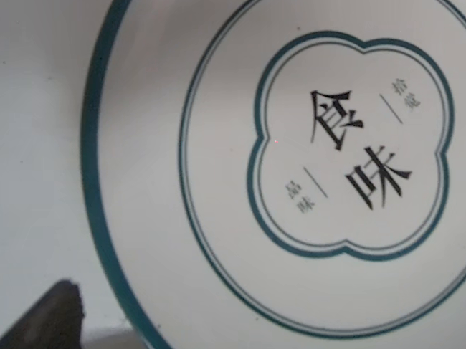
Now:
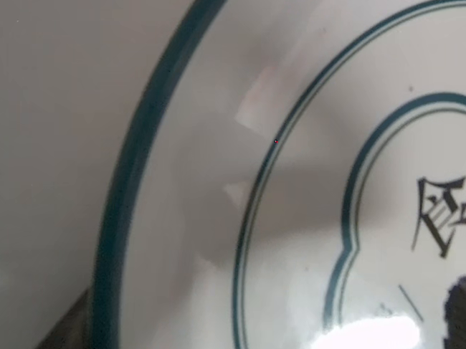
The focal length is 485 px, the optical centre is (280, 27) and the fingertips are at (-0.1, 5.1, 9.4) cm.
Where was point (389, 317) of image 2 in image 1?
[298, 190]
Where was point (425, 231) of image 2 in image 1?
[321, 130]
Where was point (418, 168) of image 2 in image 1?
[310, 84]
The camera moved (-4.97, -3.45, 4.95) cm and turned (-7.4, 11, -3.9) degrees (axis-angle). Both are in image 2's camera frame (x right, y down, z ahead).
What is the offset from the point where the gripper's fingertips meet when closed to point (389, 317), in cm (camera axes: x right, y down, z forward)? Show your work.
Same point in image 1: (298, 190)
Lens distortion: small
With the camera's turn undone = (298, 190) rotated by (7.4, -11, 3.9) degrees = (196, 122)
Shift in y = 122 - 317 = -195 px
Pixels from centre = 122 - 27 = 95 px
Depth = (focal length * move down - pixels from centre * move ahead) / shift = (485 * (-3.45) - 95 * 4.95) / (-195) = (-1673.25 - 470.25) / (-195) = -2143.5 / (-195) = 11.0 cm
Right of the camera: about 2.5 cm
Down from the camera: about 6.2 cm
From the fingertips = (right, down, depth) - fingertips = (2.5, 6.2, 11.0) - (-0.1, 5.1, 9.4) = (2.6, 1.1, 1.6) cm
Would the fingertips close on that exact spot? maybe
